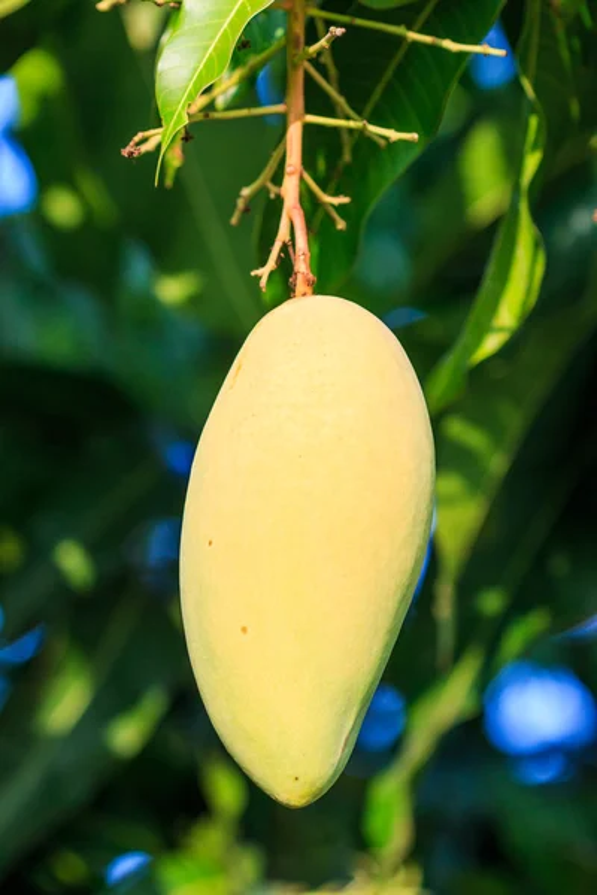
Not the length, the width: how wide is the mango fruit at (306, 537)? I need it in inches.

About 2.7 inches

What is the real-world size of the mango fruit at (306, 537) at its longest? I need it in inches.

About 5.6 inches

